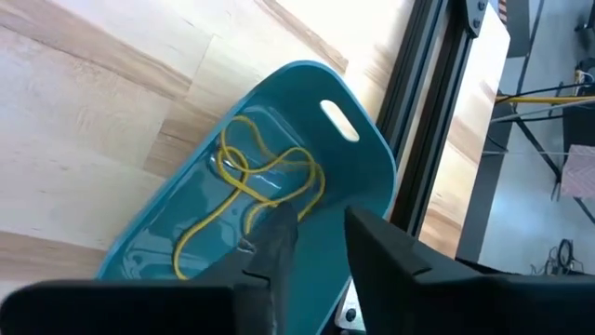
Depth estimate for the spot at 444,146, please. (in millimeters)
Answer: I'd say 306 mm.
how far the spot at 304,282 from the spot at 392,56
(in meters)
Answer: Best guess: 0.202 m.
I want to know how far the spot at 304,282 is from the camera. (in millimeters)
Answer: It's roughly 181 mm from the lens.
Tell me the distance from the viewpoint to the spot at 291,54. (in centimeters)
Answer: The depth is 20.6 cm.
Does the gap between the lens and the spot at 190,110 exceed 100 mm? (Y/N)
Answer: Y.
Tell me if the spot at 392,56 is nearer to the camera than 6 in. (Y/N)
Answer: N.
